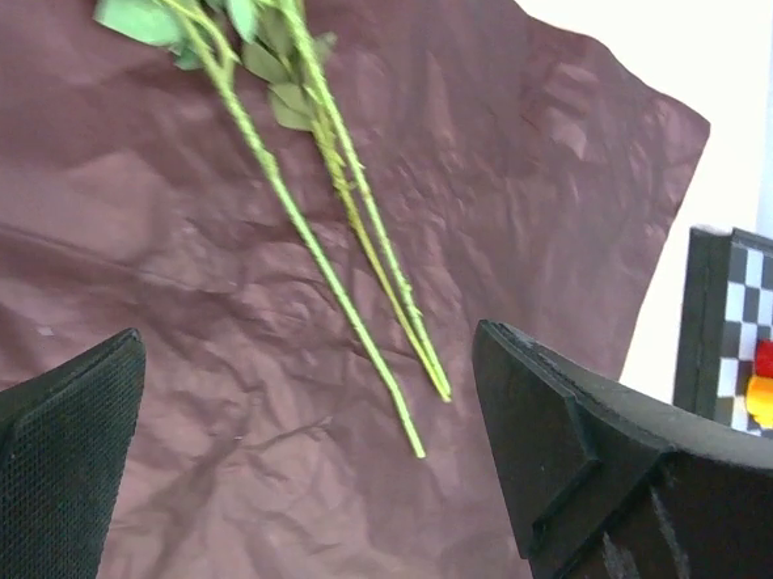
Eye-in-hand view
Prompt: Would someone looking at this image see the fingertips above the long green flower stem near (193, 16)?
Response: No.

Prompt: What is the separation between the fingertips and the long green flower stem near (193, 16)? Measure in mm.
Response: ~163 mm.

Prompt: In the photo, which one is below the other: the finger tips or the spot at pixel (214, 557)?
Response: The spot at pixel (214, 557).

